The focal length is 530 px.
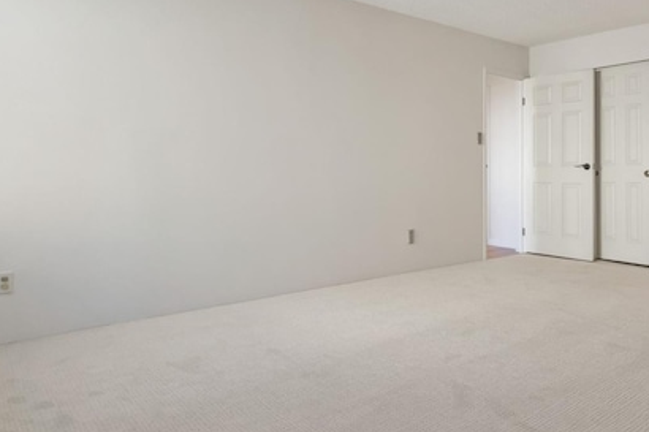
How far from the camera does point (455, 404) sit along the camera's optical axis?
213 centimetres

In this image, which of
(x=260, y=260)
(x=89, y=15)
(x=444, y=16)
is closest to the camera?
(x=89, y=15)

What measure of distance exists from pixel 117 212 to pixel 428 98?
2924 millimetres

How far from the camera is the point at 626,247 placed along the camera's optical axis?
5214mm

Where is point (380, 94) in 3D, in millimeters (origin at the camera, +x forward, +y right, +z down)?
(4467, 480, -1043)

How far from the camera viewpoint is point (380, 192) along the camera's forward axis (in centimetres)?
453

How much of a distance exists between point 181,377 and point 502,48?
4723 mm

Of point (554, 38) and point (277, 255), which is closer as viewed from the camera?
point (277, 255)

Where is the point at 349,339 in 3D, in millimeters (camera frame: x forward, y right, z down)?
(2954, 135, 662)

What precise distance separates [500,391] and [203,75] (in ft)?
8.41

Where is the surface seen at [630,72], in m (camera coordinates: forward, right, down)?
(5.03, 2.99, -1.40)

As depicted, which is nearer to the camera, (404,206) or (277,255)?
(277,255)

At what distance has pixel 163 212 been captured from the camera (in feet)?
11.1

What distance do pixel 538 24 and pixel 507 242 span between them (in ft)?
8.59

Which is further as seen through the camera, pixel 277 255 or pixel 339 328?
pixel 277 255

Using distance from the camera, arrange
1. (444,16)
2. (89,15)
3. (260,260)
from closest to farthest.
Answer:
(89,15) → (260,260) → (444,16)

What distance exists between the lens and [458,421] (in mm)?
1984

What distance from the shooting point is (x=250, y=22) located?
12.0ft

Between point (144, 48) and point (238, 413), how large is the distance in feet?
7.37

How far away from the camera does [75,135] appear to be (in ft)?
9.97

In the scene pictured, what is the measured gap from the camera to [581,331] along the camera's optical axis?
9.92ft

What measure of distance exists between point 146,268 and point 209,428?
5.22 feet

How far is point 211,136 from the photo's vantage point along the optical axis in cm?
355
